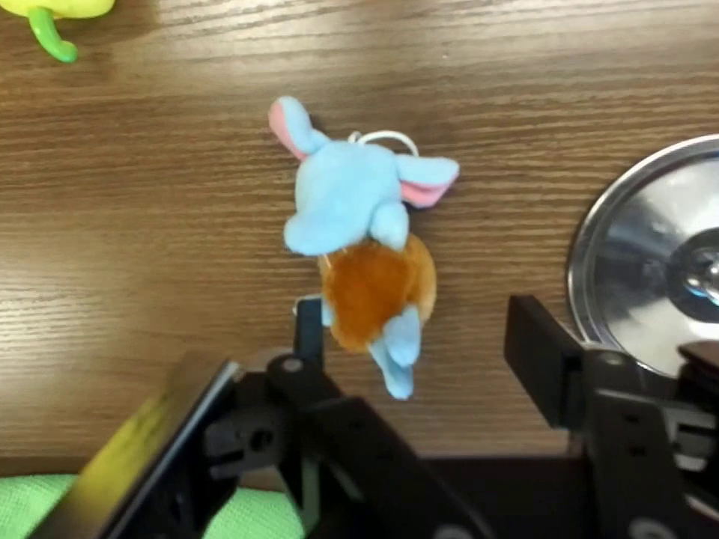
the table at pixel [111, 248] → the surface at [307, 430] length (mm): 180
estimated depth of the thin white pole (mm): not visible
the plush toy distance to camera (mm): 187
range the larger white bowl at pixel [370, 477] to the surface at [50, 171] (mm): larger white bowl not found
